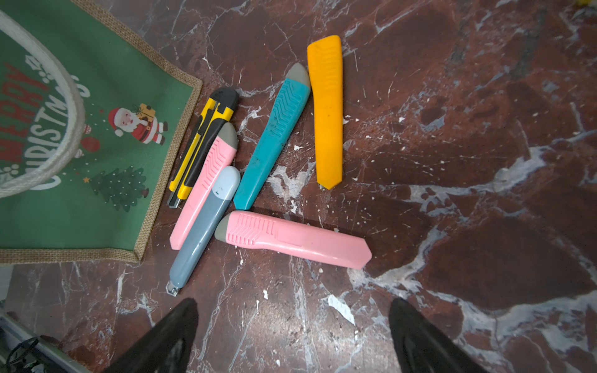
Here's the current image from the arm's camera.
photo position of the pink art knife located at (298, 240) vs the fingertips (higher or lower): Higher.
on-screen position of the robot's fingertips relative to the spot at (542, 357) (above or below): Above.
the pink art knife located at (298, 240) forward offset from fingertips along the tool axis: 9 cm.
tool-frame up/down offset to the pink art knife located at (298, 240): 4 cm down.
